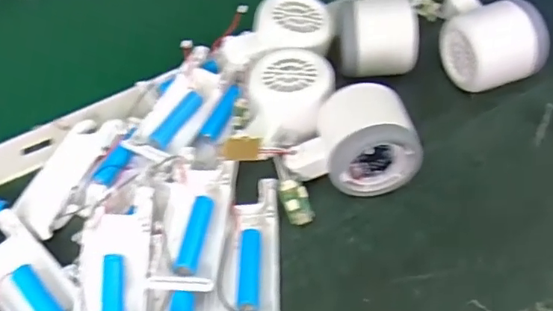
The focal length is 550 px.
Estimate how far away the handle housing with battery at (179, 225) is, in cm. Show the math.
Edge pixels: (223, 161), (195, 292)
Actual size ≈ 8.5 cm
Size in the image = √((223 - 195)² + (292 - 161)²) = 134 px
Distance from the camera = focal length · actual size / size in the image = 550 · 8.5 / 134 = 34.9 cm
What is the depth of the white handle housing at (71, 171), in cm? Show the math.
Edge pixels: (115, 119), (37, 237)
Actual size ≈ 10.1 cm
Size in the image = √((115 - 37)² + (237 - 119)²) = 141 px
Distance from the camera = focal length · actual size / size in the image = 550 · 10.1 / 141 = 39.4 cm
